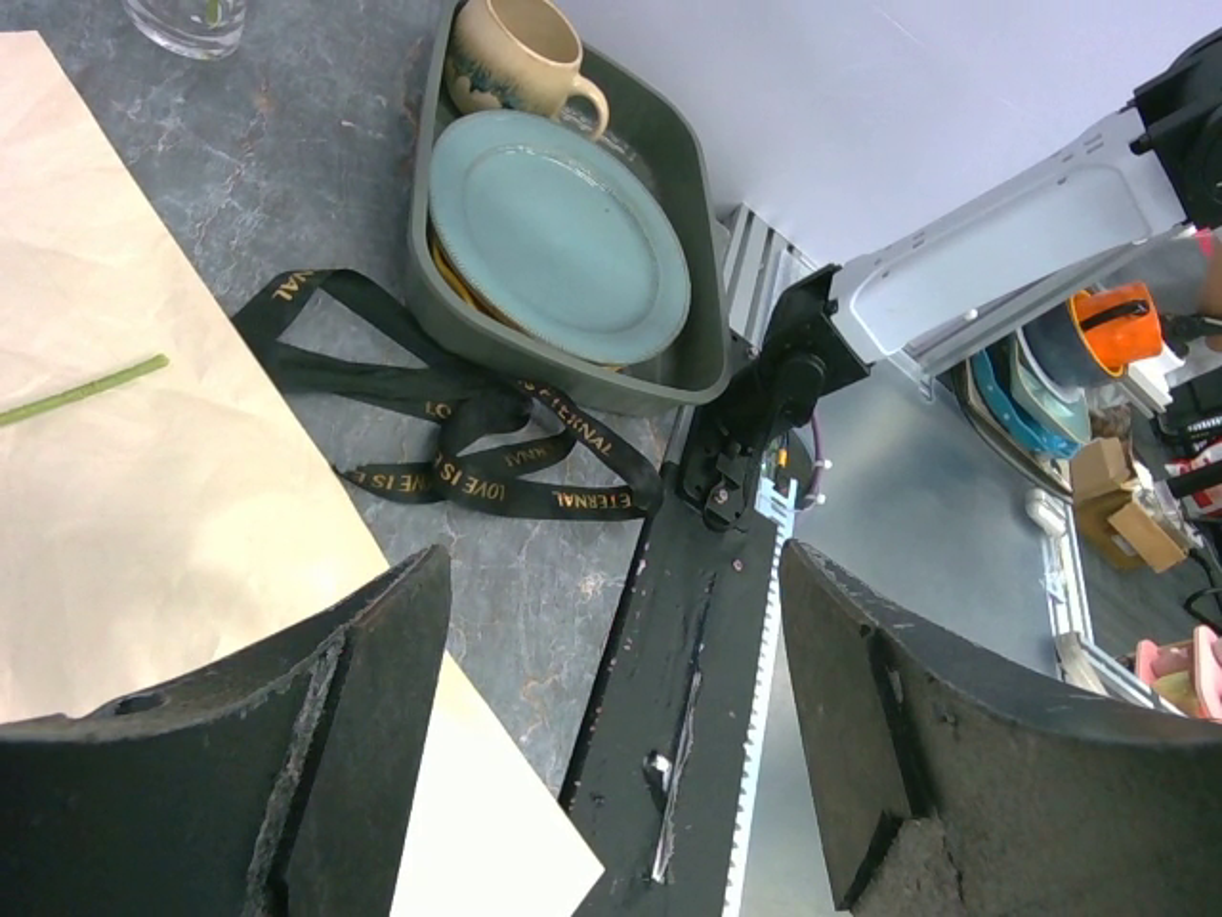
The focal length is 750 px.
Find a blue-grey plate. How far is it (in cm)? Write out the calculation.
Location: (545, 224)
Endpoints: (441, 137), (675, 337)
Span in the image = sqrt((675 - 441)^2 + (337 - 137)^2) = 308 px
True span ≈ 21.7 cm
Distance from the camera = focal length * true span / span in the image = 750 * 21.7 / 308 = 52.8 cm
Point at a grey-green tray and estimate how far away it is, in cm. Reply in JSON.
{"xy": [652, 138], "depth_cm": 71.0}
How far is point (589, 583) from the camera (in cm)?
48.6
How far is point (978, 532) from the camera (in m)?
0.801
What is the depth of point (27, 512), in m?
0.326
